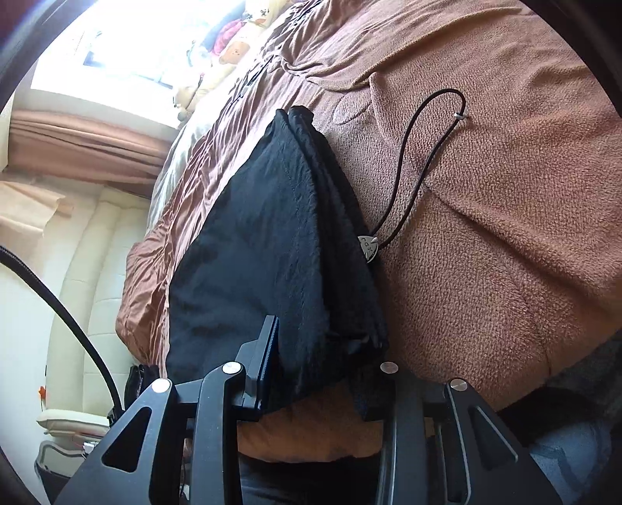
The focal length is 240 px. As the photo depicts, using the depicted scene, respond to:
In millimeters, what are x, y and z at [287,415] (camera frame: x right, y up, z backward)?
(-11, -83, -118)

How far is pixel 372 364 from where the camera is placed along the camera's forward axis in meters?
0.085

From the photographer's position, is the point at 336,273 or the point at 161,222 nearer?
the point at 336,273

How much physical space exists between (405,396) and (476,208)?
83 millimetres

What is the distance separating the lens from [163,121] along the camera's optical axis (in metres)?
1.304

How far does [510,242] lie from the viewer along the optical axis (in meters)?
0.075

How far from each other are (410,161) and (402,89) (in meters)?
0.070

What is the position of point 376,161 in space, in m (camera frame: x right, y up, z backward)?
(0.045, 0.069, -0.150)

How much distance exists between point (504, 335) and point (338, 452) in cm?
10.5

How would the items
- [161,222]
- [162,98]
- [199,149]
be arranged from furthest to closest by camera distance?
[162,98]
[161,222]
[199,149]

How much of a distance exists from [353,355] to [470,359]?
0.048 metres

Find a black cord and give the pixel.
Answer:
[429, 159]

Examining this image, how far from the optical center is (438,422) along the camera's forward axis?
0.063 m

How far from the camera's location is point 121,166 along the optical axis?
126.9 centimetres

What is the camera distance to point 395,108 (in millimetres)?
141

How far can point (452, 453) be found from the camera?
0.046 m

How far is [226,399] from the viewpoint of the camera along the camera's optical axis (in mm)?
64

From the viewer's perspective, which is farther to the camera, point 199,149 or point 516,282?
point 199,149
